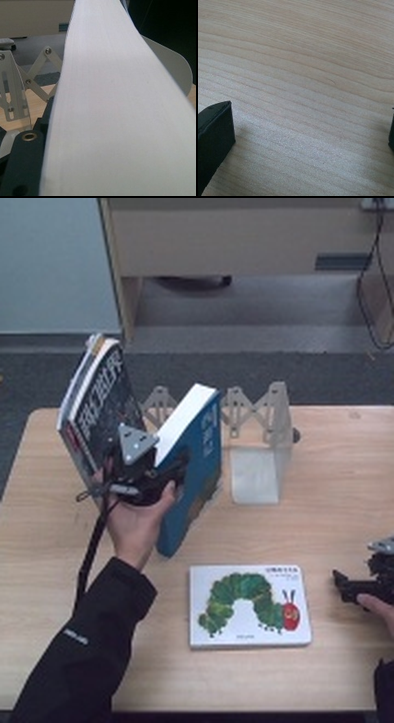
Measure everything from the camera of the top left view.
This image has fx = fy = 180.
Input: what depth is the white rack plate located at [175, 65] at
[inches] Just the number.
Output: 10.3
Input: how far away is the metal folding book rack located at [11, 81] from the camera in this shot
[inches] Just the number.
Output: 10.0
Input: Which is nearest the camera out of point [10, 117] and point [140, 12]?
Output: point [10, 117]
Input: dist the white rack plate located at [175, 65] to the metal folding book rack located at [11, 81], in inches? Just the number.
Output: 9.4
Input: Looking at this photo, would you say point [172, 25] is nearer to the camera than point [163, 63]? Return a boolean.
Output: false
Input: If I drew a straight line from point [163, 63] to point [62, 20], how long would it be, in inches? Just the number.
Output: 52.8
